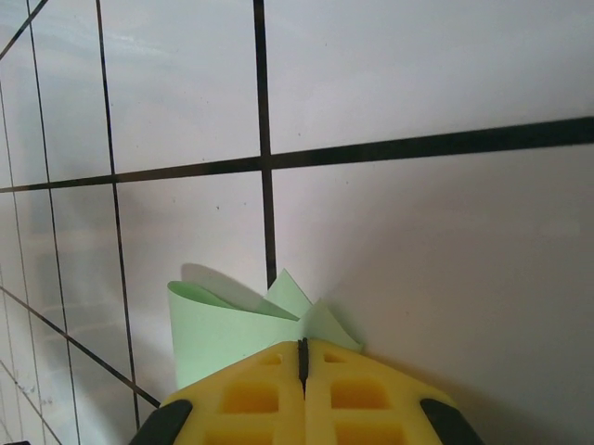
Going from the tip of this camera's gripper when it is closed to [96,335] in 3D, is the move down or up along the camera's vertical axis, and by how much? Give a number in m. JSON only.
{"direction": "down", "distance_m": 0.026}

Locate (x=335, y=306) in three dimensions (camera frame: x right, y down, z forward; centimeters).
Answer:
(0.9, 1.9, 8.8)

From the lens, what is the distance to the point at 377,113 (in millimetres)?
75

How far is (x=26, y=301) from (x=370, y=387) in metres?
0.343

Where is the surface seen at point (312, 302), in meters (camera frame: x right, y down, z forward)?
(0.004, 0.019, 0.093)

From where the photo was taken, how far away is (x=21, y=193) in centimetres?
27.9

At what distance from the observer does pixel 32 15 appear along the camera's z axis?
0.215 m

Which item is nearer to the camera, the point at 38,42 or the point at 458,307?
the point at 458,307

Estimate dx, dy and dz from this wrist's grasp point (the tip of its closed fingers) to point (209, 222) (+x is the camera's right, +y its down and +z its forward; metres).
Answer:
(-0.030, -0.036, 0.026)

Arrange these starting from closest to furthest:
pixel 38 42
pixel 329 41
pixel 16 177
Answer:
pixel 329 41 → pixel 38 42 → pixel 16 177

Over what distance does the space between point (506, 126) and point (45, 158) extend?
10.17 inches

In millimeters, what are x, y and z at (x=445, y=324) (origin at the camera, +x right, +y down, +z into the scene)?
(29, 19, 71)

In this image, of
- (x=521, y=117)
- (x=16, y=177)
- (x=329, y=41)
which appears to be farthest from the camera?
(x=16, y=177)

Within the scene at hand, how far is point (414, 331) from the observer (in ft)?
0.247

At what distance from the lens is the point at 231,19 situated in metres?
0.101

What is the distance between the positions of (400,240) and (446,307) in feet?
0.051

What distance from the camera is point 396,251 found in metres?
0.076

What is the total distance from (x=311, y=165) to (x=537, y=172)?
0.047 m

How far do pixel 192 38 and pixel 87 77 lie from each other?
8.8 centimetres

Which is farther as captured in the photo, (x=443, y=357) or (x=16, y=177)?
(x=16, y=177)

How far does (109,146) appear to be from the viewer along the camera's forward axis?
0.164 metres

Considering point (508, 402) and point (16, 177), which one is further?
point (16, 177)

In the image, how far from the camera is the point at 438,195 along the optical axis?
0.069m

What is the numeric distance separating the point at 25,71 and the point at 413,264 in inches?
11.04

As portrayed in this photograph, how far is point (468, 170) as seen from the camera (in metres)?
0.065

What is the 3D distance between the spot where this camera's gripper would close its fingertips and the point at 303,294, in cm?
1.7

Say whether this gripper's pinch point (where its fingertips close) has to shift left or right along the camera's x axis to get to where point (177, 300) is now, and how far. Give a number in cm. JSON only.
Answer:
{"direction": "left", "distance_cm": 4.4}
